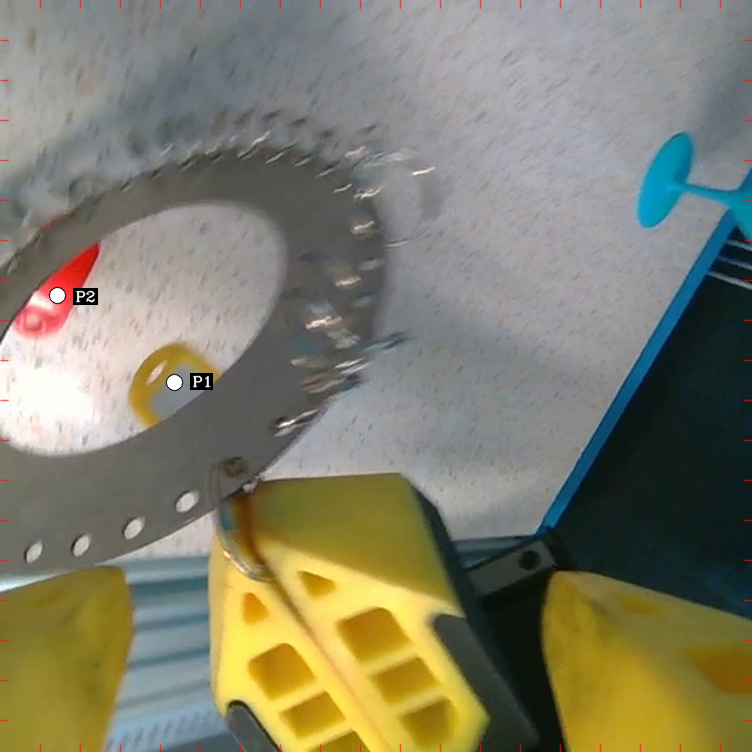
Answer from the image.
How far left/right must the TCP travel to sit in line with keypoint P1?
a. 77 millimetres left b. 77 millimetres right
a
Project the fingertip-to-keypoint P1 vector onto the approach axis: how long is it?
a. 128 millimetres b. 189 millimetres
b
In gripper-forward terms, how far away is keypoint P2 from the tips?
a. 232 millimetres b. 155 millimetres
b
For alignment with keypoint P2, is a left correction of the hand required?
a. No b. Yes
b
